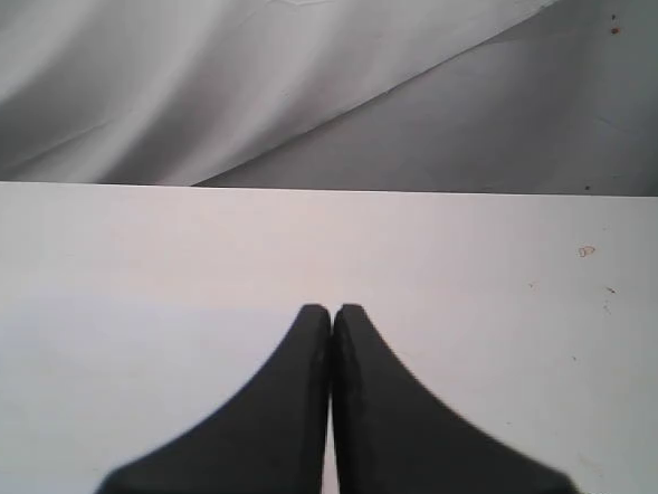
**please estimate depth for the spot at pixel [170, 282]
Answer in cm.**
That's 56.8 cm.

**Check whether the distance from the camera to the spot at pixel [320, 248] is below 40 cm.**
no

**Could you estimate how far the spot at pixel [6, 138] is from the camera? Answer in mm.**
1131 mm, roughly.

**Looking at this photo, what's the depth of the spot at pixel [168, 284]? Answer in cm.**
Depth: 56.4 cm.

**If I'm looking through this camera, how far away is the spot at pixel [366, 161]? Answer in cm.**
Somewhere near 98.2 cm.

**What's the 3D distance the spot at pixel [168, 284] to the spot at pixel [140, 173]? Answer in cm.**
~63.4 cm

